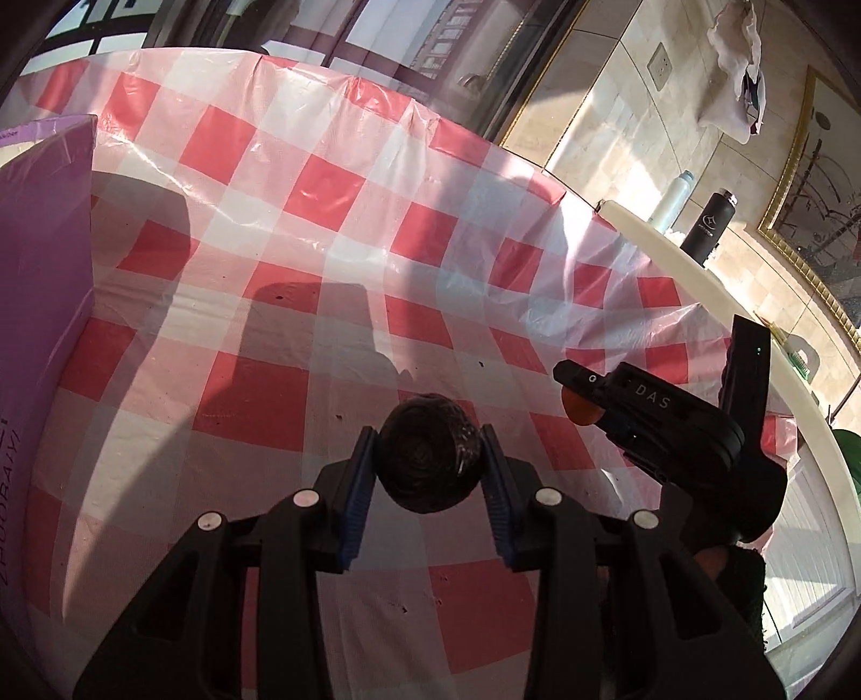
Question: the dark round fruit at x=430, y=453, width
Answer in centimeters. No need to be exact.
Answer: That'd be about 4 centimeters.

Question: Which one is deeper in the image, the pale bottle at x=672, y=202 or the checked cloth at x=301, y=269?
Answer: The more distant is the pale bottle.

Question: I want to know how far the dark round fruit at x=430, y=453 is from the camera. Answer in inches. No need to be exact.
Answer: Depth: 4 inches.

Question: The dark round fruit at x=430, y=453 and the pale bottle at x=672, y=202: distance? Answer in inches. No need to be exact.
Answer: Roughly 29 inches.

